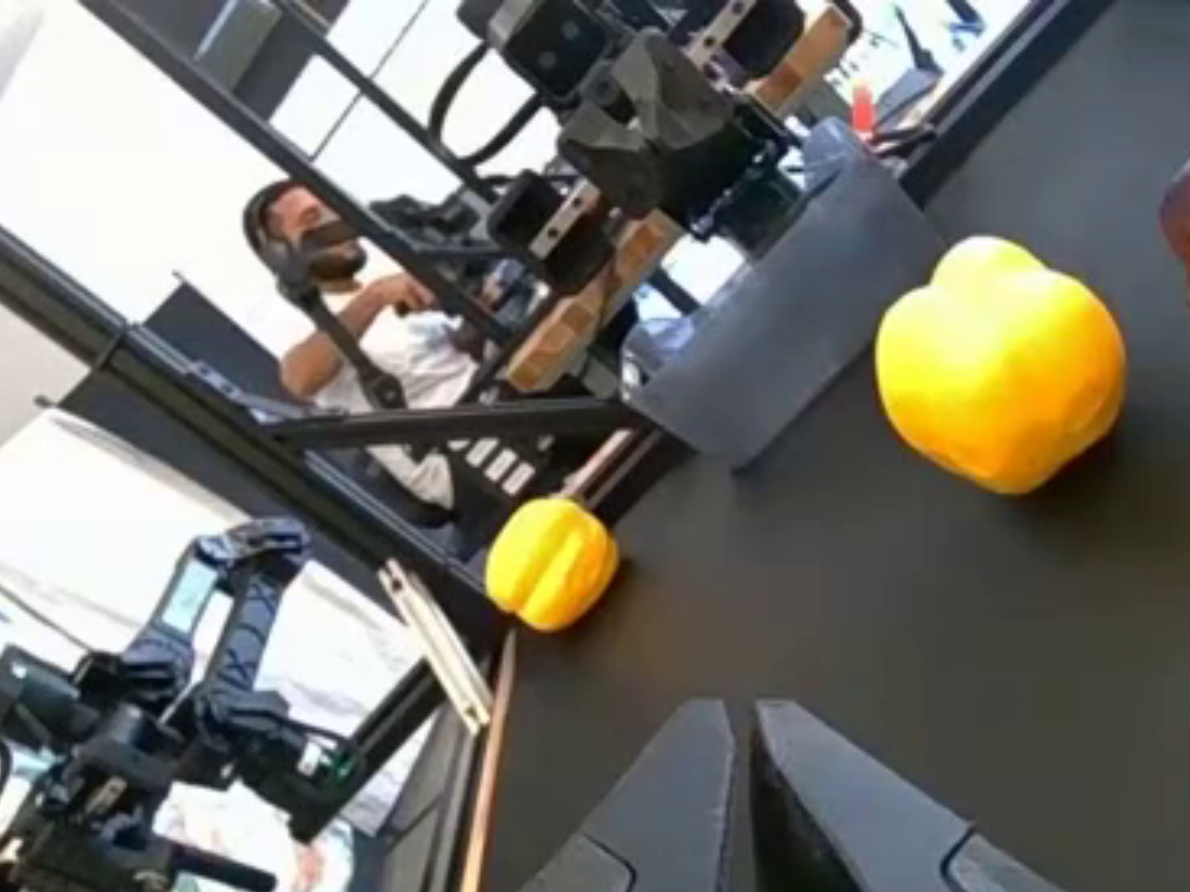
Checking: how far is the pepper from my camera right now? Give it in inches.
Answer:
13.3
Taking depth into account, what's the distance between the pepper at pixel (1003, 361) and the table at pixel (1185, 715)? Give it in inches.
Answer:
5.2
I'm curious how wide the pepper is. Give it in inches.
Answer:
3.0
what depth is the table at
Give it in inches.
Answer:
10.3
